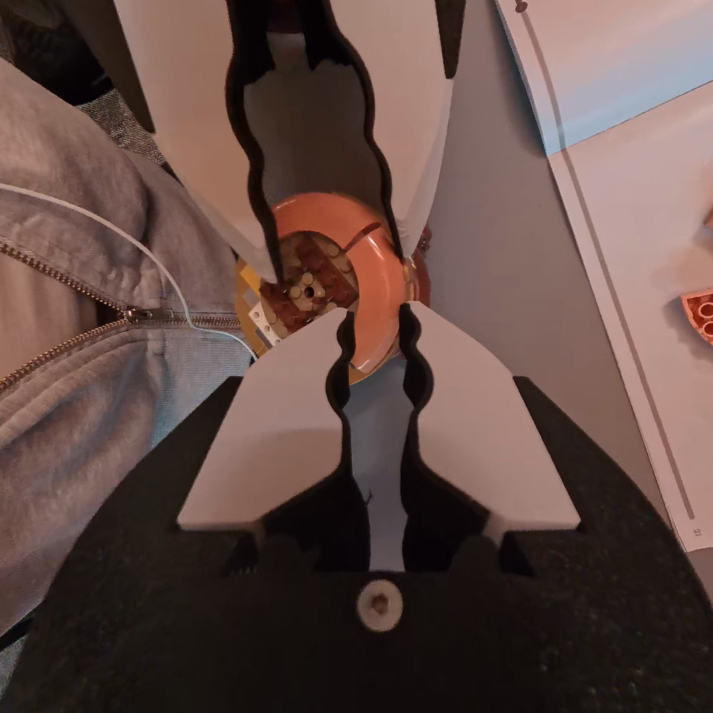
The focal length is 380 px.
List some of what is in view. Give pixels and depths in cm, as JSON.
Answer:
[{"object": "orange curved brick", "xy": [373, 280], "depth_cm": 14.0}]

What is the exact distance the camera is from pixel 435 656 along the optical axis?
1.81 inches

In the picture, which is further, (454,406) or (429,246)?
(429,246)

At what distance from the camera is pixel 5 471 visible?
17.5cm

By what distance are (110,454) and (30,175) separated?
5.50 inches

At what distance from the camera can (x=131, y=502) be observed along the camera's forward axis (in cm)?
7.0

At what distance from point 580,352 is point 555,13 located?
149 millimetres

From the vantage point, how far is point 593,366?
0.18m

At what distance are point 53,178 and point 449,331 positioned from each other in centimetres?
19.8

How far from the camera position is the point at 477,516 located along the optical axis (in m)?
0.06

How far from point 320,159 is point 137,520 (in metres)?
0.21

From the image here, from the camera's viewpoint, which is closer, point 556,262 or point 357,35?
point 357,35

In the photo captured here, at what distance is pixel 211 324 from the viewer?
272 millimetres

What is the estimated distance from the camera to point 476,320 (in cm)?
19.7

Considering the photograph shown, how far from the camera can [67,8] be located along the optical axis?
9.2 cm

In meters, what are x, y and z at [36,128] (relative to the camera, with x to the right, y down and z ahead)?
(-0.147, -0.107, 0.184)

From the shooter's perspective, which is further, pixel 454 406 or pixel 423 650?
pixel 454 406

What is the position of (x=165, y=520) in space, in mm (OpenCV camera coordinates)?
(-31, 27, 67)
